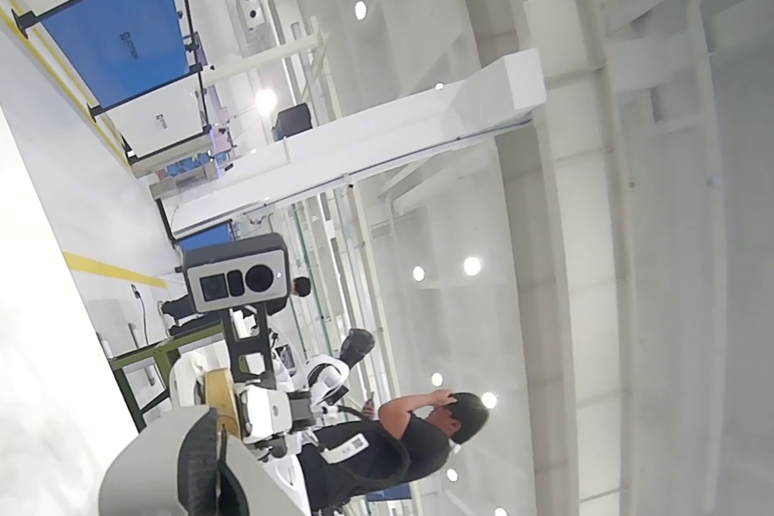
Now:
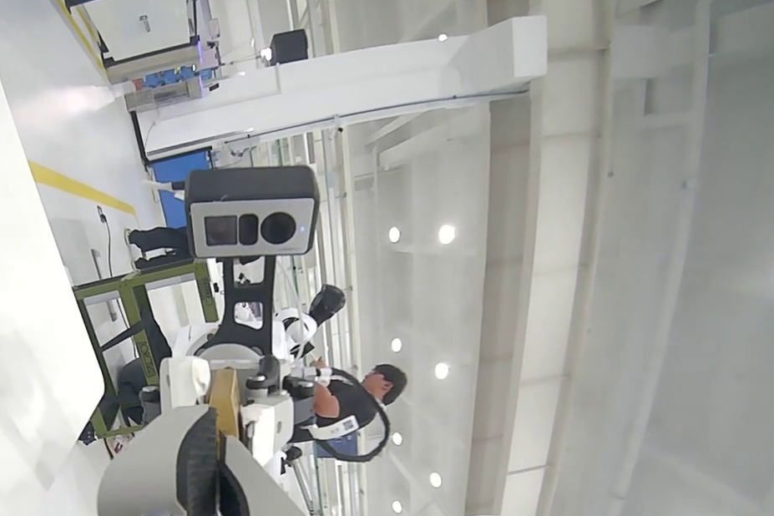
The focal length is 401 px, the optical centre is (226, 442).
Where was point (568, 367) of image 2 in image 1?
[625, 381]
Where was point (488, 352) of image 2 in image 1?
[536, 376]
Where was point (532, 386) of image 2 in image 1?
[589, 405]
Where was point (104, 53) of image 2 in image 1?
[128, 151]
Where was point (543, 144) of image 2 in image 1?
[554, 166]
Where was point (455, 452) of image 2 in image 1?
[517, 483]
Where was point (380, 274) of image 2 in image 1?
[409, 312]
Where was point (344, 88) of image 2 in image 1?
[350, 148]
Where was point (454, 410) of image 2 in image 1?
[509, 439]
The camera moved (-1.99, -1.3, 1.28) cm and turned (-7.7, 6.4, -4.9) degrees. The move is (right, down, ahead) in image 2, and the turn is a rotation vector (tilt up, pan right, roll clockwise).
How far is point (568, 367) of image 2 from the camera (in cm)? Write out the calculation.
Match in image 1: (625, 381)
Lens distortion: too large to triangulate
Estimated depth ~ 312.8 cm
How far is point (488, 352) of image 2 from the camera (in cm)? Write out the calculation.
Match in image 1: (536, 376)
Lens distortion: too large to triangulate
Estimated depth ~ 387.6 cm
